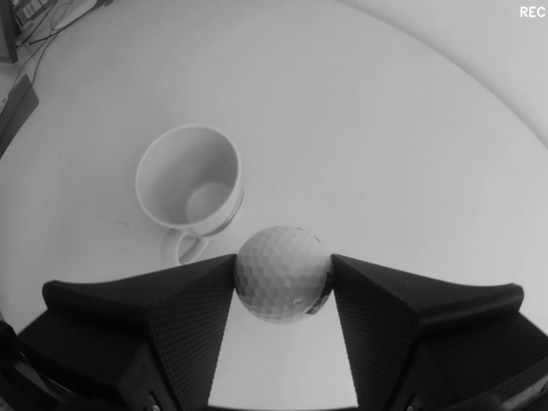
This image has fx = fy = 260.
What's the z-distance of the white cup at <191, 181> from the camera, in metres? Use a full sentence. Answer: Seen from the camera, the white cup at <191, 181> lies at a depth of 0.251m.
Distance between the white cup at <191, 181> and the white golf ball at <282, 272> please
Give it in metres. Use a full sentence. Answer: The vector from the white cup at <191, 181> to the white golf ball at <282, 272> has a length of 0.166m.
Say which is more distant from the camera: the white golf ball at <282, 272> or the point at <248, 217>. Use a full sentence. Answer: Of the white golf ball at <282, 272> and the point at <248, 217>, the more distant from the viewpoint is the point at <248, 217>.
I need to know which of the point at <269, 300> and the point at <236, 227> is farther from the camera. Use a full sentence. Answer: Between the point at <236, 227> and the point at <269, 300>, the one that lies farther from the camera is the point at <236, 227>.
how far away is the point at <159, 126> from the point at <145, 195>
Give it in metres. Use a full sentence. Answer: Taking depth into account, the point at <145, 195> and the point at <159, 126> are 0.170m apart.
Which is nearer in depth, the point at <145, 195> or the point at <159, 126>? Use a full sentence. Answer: Between the point at <145, 195> and the point at <159, 126>, the one that comes first in depth is the point at <145, 195>.
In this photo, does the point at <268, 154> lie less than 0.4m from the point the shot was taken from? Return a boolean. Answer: true
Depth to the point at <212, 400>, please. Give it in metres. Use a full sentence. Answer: The camera sees the point at <212, 400> at a depth of 0.212m.
